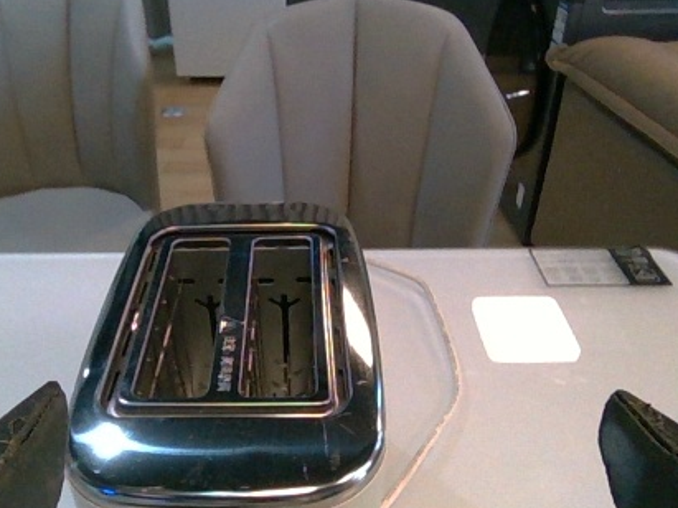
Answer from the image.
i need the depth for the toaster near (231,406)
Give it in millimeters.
Approximately 299 millimeters.
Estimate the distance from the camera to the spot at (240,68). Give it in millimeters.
The camera is 1052 millimeters from the spot at (240,68).
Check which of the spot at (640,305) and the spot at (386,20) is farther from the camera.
I'd go with the spot at (386,20).
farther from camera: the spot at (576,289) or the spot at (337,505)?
The spot at (576,289) is more distant.
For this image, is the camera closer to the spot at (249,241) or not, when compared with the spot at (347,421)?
No.
